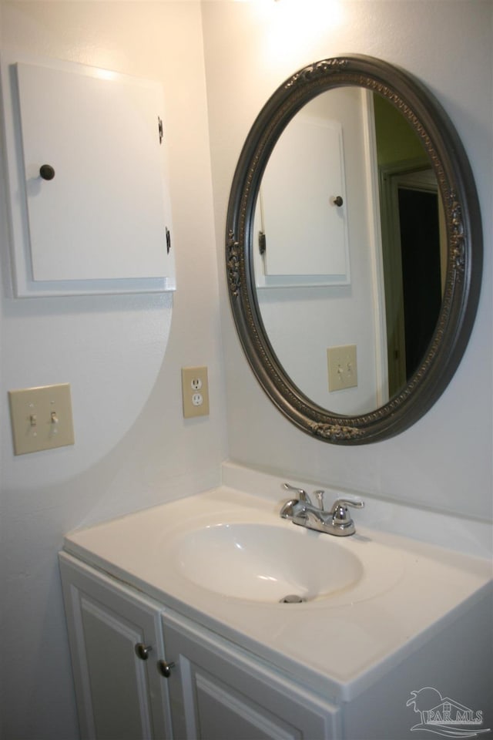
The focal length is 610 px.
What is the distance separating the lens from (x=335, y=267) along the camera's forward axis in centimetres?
122

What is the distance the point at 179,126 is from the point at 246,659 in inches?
45.0

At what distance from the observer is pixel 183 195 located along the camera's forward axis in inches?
56.4

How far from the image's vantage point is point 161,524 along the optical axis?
4.25 feet

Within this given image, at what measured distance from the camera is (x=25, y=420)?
1.19 metres

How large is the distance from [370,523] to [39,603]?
698 millimetres

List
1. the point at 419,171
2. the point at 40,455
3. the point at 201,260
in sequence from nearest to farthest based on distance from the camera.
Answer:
the point at 419,171, the point at 40,455, the point at 201,260

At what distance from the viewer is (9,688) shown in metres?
1.22

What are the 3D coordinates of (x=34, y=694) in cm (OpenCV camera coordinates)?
(-44, 67, 126)

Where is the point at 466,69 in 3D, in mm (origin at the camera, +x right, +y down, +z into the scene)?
(349, -476, 962)

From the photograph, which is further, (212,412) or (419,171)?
(212,412)

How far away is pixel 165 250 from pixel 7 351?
16.2 inches

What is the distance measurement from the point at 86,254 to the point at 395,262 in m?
0.62

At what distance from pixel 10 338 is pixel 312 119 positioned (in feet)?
2.43

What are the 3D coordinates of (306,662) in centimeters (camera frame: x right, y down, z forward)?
(8, 37, 77)

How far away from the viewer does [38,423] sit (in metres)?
1.21

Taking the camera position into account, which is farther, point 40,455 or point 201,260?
point 201,260

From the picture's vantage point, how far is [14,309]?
3.86 ft

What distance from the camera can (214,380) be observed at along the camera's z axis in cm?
151

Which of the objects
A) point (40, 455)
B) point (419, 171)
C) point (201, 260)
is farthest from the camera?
point (201, 260)

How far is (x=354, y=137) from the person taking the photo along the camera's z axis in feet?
3.76

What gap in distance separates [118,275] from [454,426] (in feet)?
2.43
